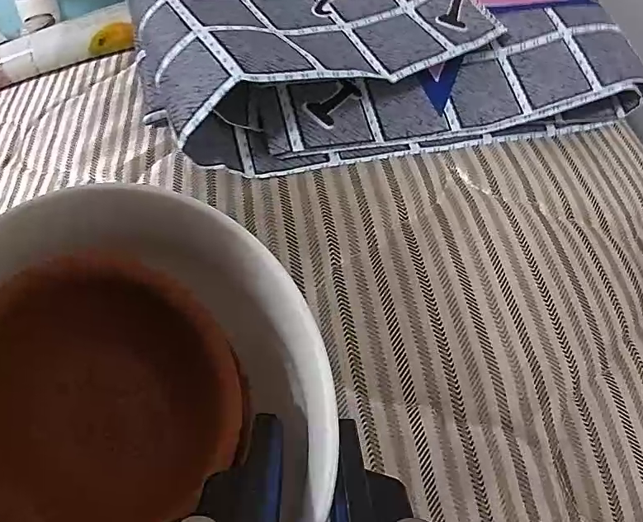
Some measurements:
(1) Range to the surface at (249, 276), in cm?
Solution: 11.5 cm
(2) Given 50 cm, is the surface at (585, 275) nearer the camera than that? (Y/N)
Solution: Y
(3) Which one's nearer, the surface at (451, 440) or the surface at (220, 181)?
Solution: The surface at (451, 440)
